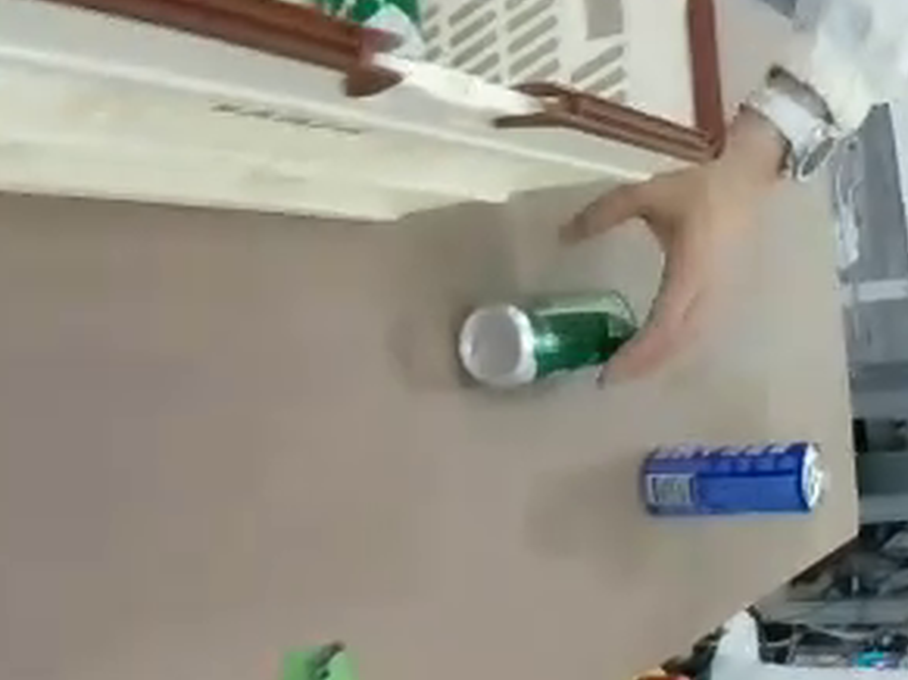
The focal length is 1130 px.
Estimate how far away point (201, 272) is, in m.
0.49
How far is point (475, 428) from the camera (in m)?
0.67
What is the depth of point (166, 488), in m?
0.47
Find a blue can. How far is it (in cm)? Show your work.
Pixel: (766, 475)
Endpoints: (641, 482), (822, 477)
Apparent span = √((822 − 641)² + (482 − 477)²) = 181 px
Physical span ≈ 13.5 cm
Depth = focal length × physical span ÷ apparent span = 1130 × 13.5 ÷ 181 = 84.3 cm
